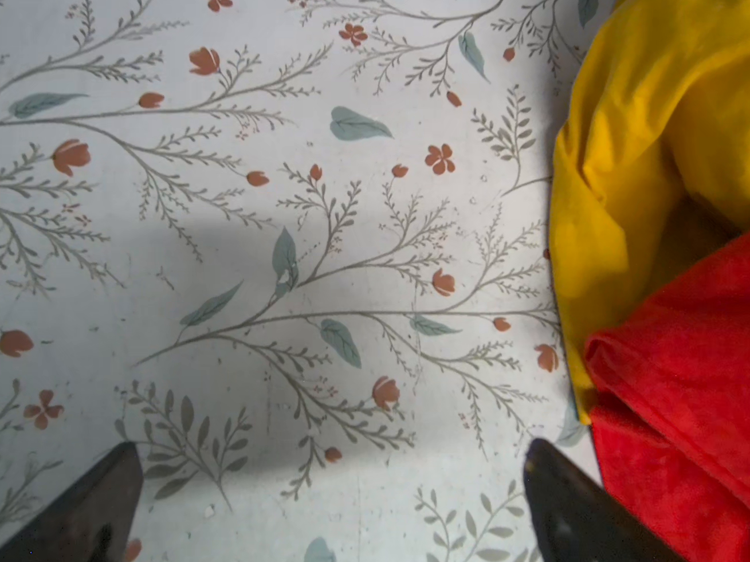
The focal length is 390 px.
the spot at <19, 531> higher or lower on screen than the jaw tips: Lower.
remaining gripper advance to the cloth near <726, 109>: 9.0 cm.
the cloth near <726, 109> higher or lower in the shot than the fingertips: Higher.
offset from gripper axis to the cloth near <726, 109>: Right: 15.3 cm, up: 6.4 cm.
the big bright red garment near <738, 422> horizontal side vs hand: Right.
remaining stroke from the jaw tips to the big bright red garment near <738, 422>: 2.5 cm.
